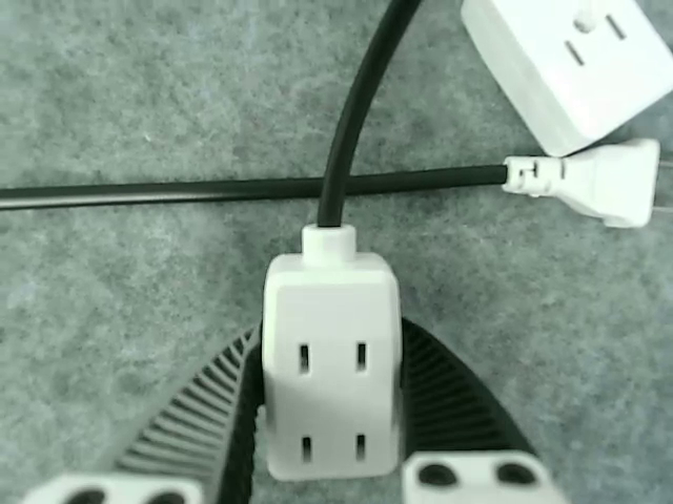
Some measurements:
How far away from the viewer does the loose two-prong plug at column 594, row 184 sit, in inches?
The camera is 5.0 in from the loose two-prong plug at column 594, row 184.

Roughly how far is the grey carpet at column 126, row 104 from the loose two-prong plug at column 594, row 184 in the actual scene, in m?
Around 0.123 m, point to point.

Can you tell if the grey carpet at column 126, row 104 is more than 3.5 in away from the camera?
Yes

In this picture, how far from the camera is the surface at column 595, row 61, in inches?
Estimated at 4.4 in.

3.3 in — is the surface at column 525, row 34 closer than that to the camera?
No

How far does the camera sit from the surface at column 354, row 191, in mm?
I'd estimate 128 mm.

